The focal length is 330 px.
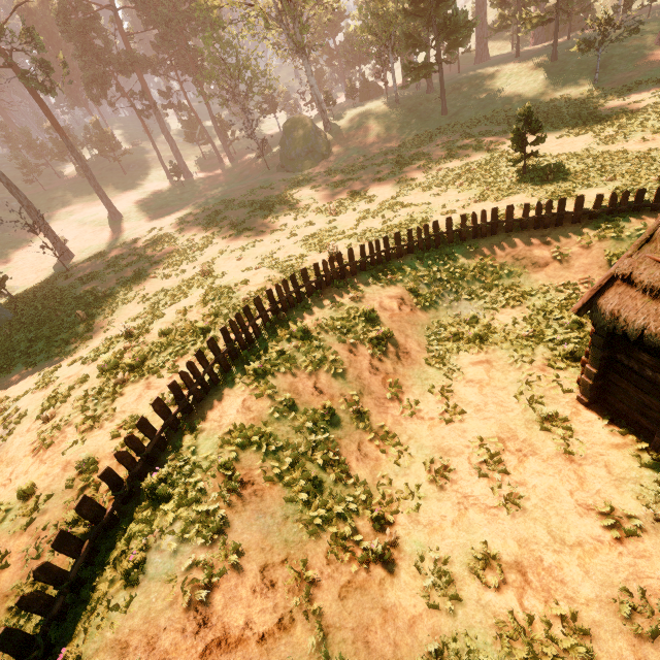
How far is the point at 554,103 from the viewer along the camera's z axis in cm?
2819

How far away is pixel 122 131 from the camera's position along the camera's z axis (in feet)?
259

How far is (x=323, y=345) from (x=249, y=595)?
7.35 m

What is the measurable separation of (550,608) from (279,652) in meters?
5.05

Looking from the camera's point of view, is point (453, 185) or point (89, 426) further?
point (453, 185)

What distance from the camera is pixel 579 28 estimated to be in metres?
40.5

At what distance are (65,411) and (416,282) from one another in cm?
1384

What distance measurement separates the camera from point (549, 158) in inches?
797

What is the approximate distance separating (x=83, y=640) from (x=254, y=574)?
2748mm

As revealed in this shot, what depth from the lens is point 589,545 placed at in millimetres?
6809

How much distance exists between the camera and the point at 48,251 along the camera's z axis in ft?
125

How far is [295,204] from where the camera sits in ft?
92.4

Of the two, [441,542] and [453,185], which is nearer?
[441,542]

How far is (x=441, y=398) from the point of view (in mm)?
10617

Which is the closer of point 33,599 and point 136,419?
point 33,599

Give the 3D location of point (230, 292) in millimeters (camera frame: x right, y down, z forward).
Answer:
(-4549, -1721, 15086)

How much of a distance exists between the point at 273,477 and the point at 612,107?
32.5 m

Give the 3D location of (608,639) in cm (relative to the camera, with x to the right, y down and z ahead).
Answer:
(487, 541, 576)

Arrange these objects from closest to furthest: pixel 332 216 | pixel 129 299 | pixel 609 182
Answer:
pixel 609 182, pixel 129 299, pixel 332 216

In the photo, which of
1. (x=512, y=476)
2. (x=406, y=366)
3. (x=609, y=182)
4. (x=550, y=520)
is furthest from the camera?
(x=609, y=182)

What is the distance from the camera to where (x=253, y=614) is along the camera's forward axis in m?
5.83

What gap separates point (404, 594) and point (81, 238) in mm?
47208

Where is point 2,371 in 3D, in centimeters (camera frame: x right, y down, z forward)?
(-1784, 228, 1798)
